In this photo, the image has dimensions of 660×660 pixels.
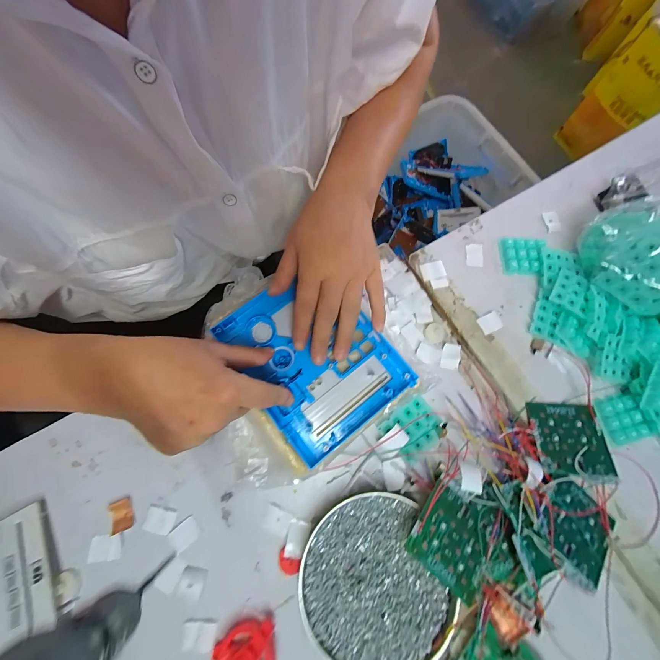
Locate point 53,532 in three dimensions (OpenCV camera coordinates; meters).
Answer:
(-0.252, 0.184, 0.259)

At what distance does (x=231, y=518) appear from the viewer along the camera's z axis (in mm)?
276

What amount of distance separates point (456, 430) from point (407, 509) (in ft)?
0.307

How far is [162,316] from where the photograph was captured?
330 mm

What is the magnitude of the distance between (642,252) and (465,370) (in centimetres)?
20.5

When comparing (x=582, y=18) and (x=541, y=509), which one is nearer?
(x=541, y=509)

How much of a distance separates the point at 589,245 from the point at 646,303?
0.278 ft

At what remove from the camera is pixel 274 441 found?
262 mm

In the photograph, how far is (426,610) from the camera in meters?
0.250

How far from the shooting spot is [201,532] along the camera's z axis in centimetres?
27.1

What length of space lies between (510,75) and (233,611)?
89.71 inches

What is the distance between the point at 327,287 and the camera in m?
0.261

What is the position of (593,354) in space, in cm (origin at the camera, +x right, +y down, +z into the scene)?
(28.5, 2.6, 30.7)

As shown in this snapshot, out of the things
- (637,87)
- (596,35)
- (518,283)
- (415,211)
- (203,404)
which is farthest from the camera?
(596,35)

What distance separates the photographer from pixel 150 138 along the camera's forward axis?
0.603 ft

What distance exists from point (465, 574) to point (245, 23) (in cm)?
43.9

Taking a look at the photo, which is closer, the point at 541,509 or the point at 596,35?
the point at 541,509

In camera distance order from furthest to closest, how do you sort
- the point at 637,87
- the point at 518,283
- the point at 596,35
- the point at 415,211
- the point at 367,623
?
the point at 596,35, the point at 637,87, the point at 415,211, the point at 518,283, the point at 367,623

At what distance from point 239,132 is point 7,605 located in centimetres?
42.5

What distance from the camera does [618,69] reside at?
3.311 ft

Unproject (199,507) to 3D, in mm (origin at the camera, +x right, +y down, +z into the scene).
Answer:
(-127, 173, 277)

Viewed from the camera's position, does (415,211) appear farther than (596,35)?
No

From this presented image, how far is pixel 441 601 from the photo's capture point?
0.825ft
